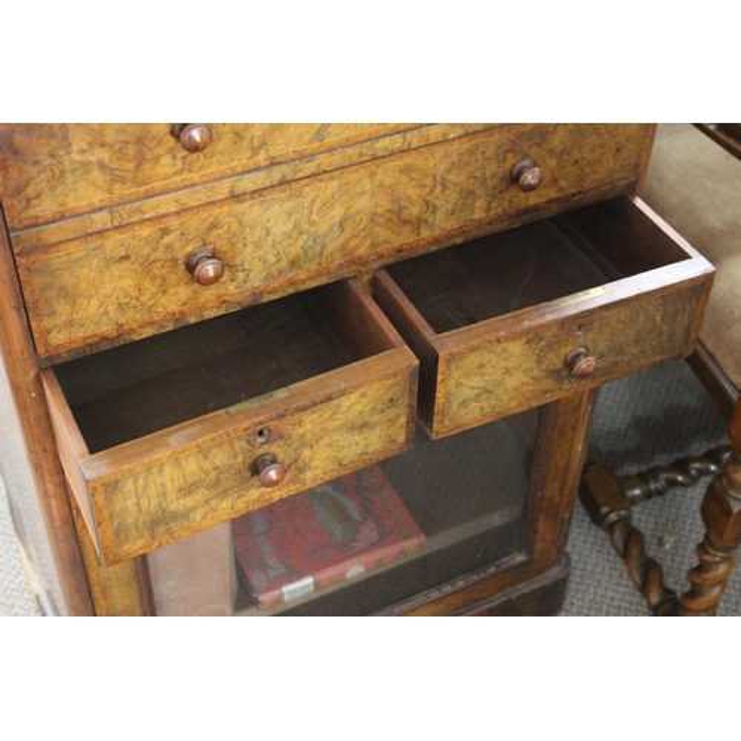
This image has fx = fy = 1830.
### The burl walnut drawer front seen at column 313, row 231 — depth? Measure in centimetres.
147.0 cm

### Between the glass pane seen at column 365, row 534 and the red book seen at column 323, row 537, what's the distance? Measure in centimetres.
4.4 cm

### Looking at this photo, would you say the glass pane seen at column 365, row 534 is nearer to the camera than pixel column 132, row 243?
no

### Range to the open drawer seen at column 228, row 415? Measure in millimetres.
1398 mm

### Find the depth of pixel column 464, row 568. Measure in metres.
1.864 m

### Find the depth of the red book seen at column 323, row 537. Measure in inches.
67.4 in

